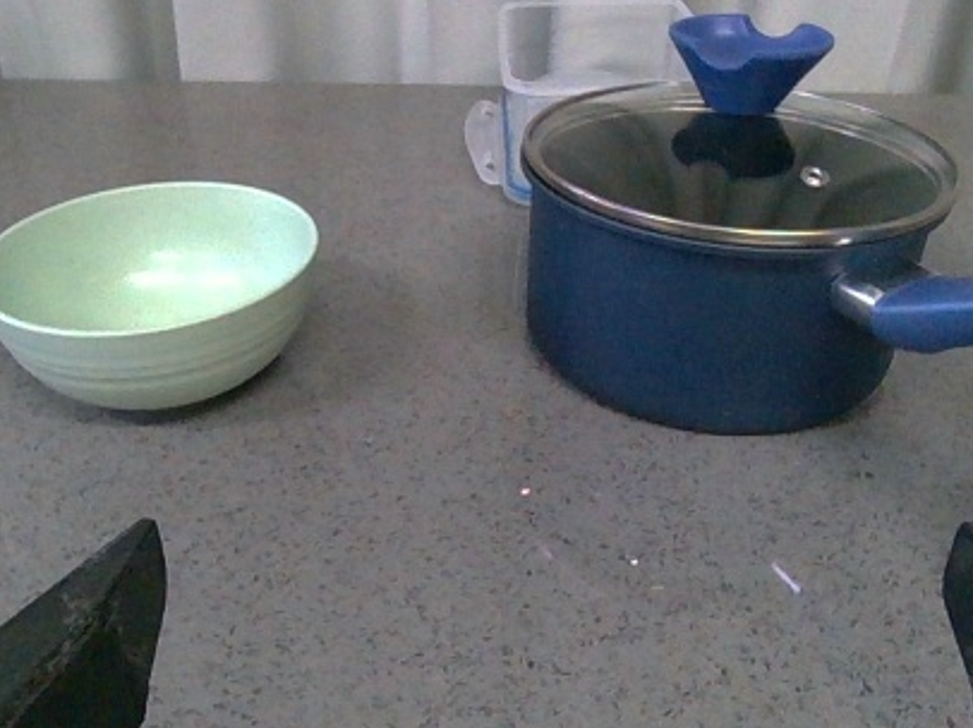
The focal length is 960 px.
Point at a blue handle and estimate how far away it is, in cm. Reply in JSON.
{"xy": [746, 70], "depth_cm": 34.5}
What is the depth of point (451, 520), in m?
0.324
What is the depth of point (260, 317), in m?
0.351
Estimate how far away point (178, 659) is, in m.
0.274
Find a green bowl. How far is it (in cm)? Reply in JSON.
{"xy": [144, 295], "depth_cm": 42.7}
